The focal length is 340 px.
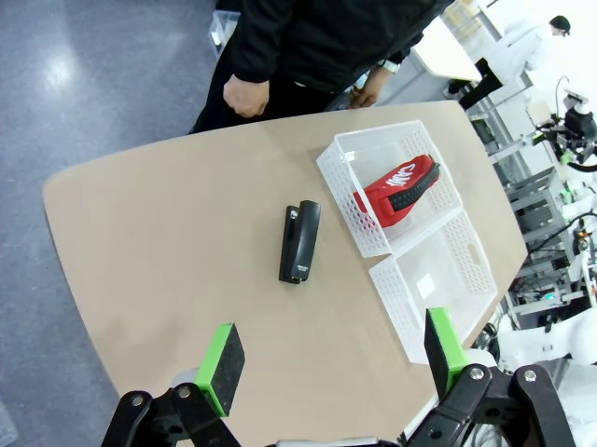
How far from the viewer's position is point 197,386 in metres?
0.10

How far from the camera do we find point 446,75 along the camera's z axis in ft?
3.50

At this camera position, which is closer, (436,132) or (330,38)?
(330,38)

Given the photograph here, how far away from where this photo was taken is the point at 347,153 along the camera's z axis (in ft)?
2.06

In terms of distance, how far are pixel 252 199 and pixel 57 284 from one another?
0.99m

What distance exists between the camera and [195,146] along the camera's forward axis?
469mm

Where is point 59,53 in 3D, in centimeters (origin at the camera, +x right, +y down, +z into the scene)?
(-118.5, -86.4, 120.2)

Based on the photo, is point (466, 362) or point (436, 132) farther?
point (436, 132)

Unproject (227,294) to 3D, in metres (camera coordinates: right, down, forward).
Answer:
(-0.095, 0.087, 0.431)

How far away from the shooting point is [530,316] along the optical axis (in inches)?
104.88

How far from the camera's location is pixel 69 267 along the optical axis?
33.2 cm

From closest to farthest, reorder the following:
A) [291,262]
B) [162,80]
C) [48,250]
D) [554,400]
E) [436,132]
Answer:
[554,400] < [291,262] < [436,132] < [48,250] < [162,80]

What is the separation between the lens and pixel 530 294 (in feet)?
8.11

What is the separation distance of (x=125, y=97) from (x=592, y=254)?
135.34 inches

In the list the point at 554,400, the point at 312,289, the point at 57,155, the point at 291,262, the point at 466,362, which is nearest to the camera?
the point at 554,400

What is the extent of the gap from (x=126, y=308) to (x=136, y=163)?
192 mm

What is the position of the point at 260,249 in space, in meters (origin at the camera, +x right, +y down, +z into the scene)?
(-0.055, 0.029, 0.477)

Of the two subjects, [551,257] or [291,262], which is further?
[551,257]

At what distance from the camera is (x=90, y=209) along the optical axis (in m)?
0.37

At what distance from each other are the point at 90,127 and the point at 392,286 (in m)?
1.37

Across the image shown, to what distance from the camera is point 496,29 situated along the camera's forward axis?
8.495ft

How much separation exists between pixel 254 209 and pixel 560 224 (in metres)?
2.56

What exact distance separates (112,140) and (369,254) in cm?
123.5
